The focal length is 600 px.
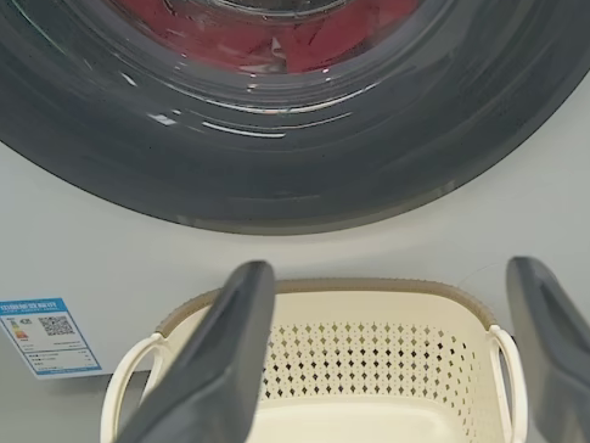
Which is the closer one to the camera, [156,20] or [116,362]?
[156,20]

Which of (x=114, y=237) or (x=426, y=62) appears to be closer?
(x=426, y=62)

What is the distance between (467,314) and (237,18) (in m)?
0.280

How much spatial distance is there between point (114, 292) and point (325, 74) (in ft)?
0.845

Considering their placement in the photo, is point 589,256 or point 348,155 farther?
point 589,256

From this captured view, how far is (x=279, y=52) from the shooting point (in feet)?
1.355

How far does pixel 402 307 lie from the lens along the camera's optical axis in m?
0.488

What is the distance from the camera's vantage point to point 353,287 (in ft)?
1.610

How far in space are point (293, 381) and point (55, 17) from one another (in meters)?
0.347

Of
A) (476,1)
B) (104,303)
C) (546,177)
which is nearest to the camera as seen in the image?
(476,1)

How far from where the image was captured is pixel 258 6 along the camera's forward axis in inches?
16.27

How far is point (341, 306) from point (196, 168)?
17.6 centimetres

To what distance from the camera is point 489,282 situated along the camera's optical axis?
0.509 metres

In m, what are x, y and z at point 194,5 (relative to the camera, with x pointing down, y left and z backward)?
(-0.149, 0.069, -0.414)

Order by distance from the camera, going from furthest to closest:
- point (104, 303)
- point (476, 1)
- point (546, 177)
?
point (104, 303), point (546, 177), point (476, 1)

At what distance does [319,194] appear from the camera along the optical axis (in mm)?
406

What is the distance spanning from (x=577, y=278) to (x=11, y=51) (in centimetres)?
46.3

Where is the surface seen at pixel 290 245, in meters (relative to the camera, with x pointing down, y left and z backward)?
(0.019, 0.002, -0.483)

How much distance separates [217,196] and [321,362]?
20.0 cm

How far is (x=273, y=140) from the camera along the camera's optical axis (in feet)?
1.308

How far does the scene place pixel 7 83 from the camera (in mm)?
371

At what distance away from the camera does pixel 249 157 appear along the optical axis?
1.309 ft

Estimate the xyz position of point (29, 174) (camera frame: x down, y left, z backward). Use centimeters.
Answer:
(-3.4, 18.5, -44.9)
